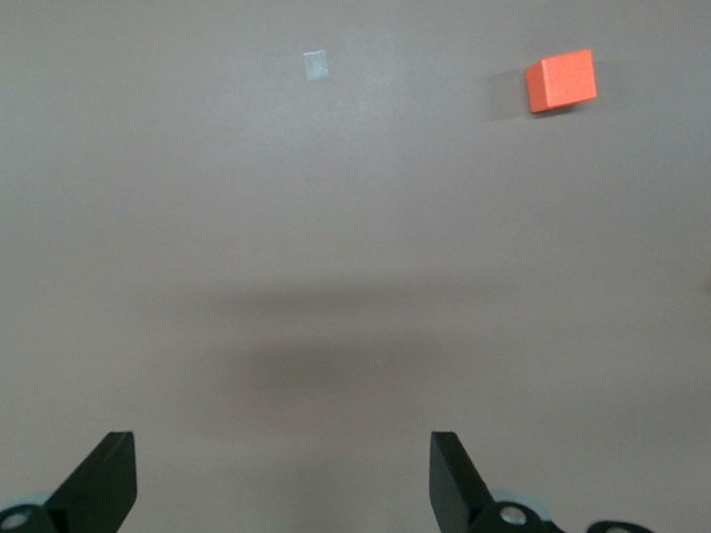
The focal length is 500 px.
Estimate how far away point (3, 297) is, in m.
0.611
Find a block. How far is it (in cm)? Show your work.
Pixel: (560, 79)
Endpoints: (556, 55), (566, 105)
Size in the image = sqrt((566 - 556)^2 + (105 - 55)^2) = 51 px
Actual size ≈ 5.0 cm
Depth = focal length * actual size / size in the image = 500 * 5.0 / 51 = 49.0 cm
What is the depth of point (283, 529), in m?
0.638
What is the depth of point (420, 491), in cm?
62.1
